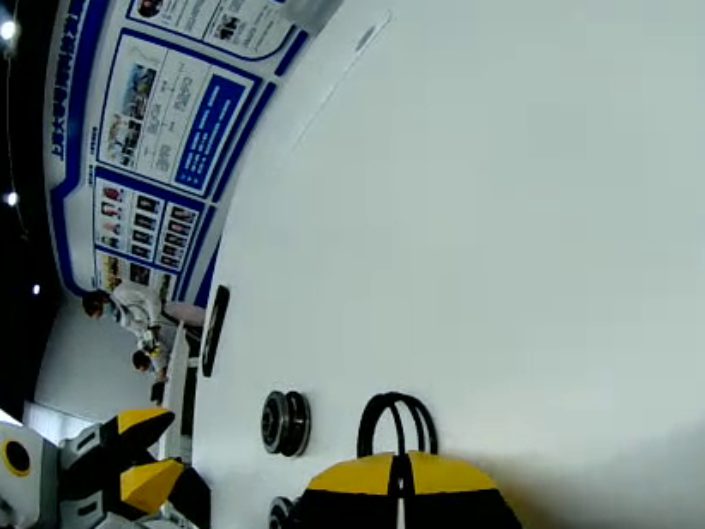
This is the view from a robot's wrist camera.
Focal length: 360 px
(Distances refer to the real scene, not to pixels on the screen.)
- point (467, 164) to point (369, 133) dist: 0.13 m
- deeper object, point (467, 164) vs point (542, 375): point (467, 164)
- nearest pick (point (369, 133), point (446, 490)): point (446, 490)
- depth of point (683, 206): 0.06 m
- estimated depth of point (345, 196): 0.26 m
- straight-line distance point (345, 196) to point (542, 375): 0.20 m
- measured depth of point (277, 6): 1.69 m
